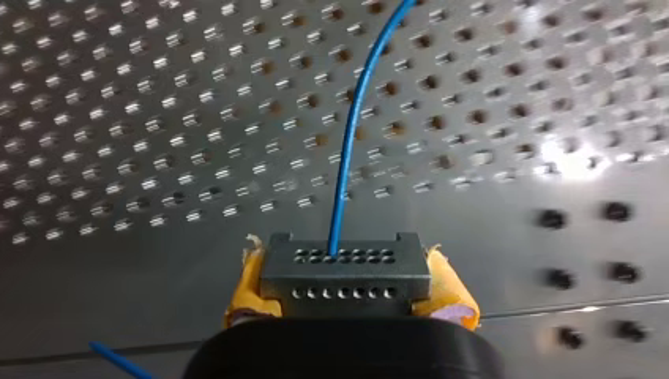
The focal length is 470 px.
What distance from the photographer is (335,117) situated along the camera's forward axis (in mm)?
239

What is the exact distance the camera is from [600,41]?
0.736 feet

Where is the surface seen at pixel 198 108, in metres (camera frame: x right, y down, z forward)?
(-0.071, -0.048, 0.244)

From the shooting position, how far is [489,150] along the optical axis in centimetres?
23.3

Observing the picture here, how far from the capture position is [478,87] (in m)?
0.23

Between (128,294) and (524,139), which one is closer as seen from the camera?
(524,139)

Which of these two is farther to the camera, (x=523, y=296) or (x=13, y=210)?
(x=13, y=210)

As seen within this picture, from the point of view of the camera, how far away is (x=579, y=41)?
8.86 inches

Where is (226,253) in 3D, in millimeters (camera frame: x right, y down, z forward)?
(-58, 27, 250)

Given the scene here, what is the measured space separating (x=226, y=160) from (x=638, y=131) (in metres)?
0.20

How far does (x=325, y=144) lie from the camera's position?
24.0cm

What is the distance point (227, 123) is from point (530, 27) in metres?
0.15

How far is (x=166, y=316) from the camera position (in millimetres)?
257

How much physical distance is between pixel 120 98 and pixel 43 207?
2.90 inches

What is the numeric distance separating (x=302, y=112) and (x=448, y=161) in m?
0.08

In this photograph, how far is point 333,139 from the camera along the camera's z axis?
23.9cm

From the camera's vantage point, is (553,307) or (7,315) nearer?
(553,307)

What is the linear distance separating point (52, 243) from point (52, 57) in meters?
0.10

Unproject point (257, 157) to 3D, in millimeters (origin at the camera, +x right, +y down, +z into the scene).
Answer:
(-40, -23, 244)

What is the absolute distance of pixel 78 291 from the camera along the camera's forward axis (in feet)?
0.85

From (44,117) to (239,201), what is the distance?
11.2cm
